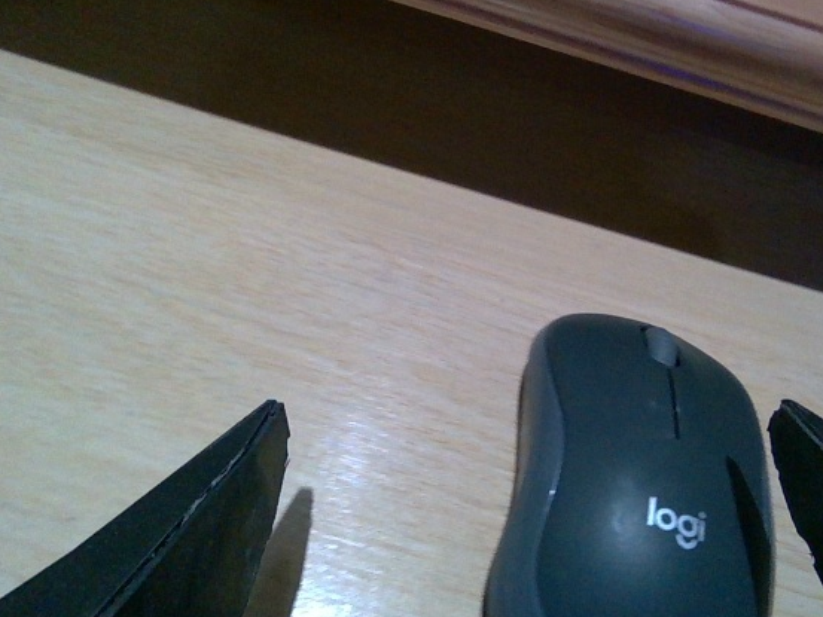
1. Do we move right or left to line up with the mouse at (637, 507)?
right
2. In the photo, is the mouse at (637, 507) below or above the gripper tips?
below
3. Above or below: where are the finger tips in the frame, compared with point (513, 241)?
below
